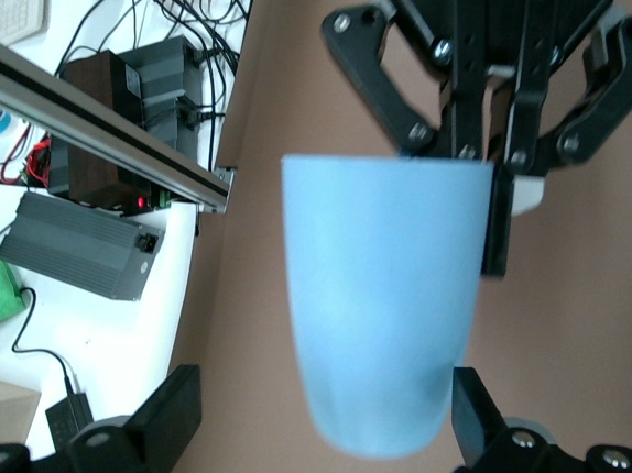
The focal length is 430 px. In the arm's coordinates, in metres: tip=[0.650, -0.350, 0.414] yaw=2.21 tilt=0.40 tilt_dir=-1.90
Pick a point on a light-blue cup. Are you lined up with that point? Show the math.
Light-blue cup: pixel (385, 233)
Spot straight below the gripper: (329, 374)
Offset right in the image ≈ 0.029 m
Offset up in the image ≈ 0.048 m
Image right, in the arm's axes = (cos(yaw), sin(yaw)) = (cos(2.21), sin(2.21)) = (-0.597, 0.803)
Image up, in the arm's axes = (-sin(yaw), cos(yaw)) = (-0.803, -0.597)
Move = offset right * image right + offset up * image up = 0.029 * (-0.597, 0.803) + 0.048 * (-0.803, -0.597) = (-0.056, -0.005) m
New position = tip + move = (0.650, -0.350) + (-0.056, -0.005) = (0.594, -0.355) m
Distance to move = sqrt((-0.056)^2 + (-0.005)^2) = 0.056 m
Lined up (within 0.02 m)? 0.056 >= 0.02, so no
